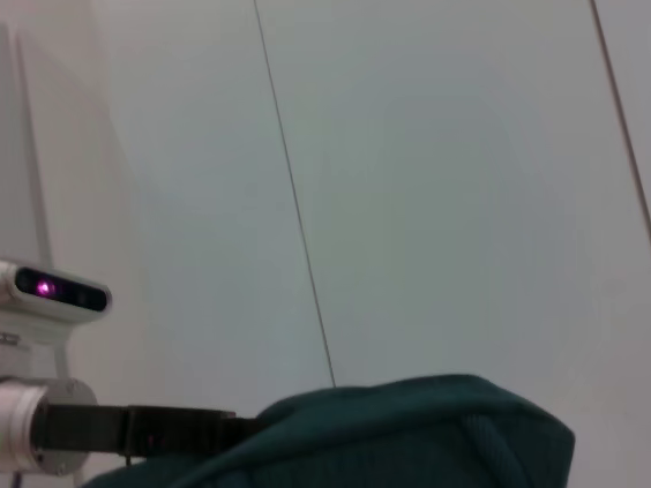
Q: How much distance separates the camera from the point at (516,360)?
A: 60.2 centimetres
Q: what is distance of the point at (294,128) to the camera
A: 78.1 centimetres
Q: quick q: the point at (170,382) under 170 centimetres from the cam? Reply YES or NO.
A: YES
Q: Tell me the distance between the camera and the point at (396,124).
A: 67.6 centimetres
